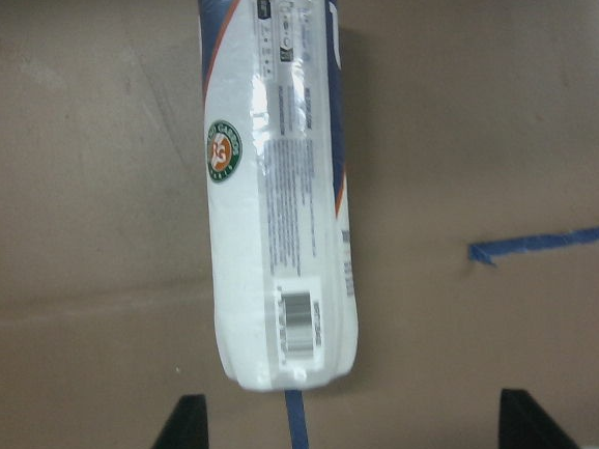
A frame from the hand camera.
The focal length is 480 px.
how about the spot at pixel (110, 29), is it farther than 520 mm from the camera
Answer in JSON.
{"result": false}

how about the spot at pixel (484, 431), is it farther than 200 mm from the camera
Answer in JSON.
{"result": true}

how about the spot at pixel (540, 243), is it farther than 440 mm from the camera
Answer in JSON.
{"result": false}

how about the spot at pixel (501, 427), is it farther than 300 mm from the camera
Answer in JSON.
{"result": false}

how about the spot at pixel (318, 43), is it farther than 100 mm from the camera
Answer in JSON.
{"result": true}

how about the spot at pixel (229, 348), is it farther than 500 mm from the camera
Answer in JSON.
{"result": false}

